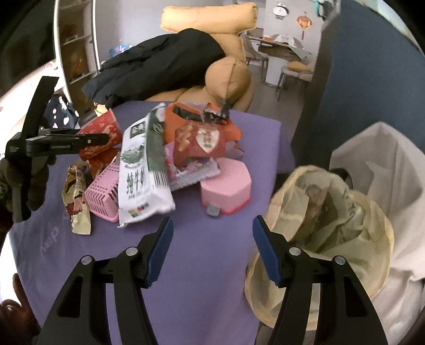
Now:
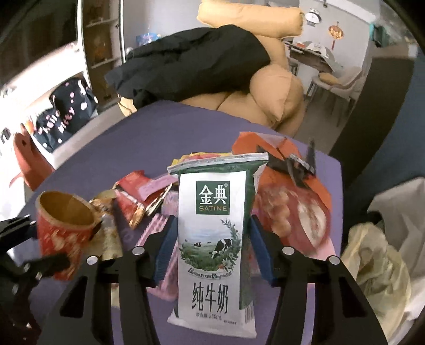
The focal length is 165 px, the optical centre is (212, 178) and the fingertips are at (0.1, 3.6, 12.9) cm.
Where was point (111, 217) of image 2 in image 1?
[82, 173]
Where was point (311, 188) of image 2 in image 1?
[226, 129]
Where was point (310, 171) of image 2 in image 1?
[222, 117]
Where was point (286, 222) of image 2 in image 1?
[186, 141]
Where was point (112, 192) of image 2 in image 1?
[85, 161]
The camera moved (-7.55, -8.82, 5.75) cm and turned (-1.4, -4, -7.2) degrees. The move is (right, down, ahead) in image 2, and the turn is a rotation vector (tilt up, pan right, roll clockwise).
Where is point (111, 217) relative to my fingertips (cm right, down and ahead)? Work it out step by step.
Same point in image 1: (82, 173)
Lens distortion: too large to triangulate
Depth by eye ≈ 16.7 cm
Right of the camera ≈ -12.2 cm
Down from the camera ≈ 4.7 cm
Offset = (right, down, depth) - fingertips = (-12.2, 4.7, 16.7) - (0.1, 3.6, 12.9) = (-12.3, 1.1, 3.8) cm
Would closing now pinch that exact spot? no
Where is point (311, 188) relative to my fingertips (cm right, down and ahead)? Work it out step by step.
Same point in image 1: (226, 129)
Lens distortion: too large to triangulate
Depth by eye ≈ 17.3 cm
Right of the camera ≈ 11.9 cm
Down from the camera ≈ 1.1 cm
Offset = (right, down, depth) - fingertips = (11.9, 1.1, 17.3) - (0.1, 3.6, 12.9) = (11.8, -2.5, 4.4) cm
Would closing now pinch that exact spot? no
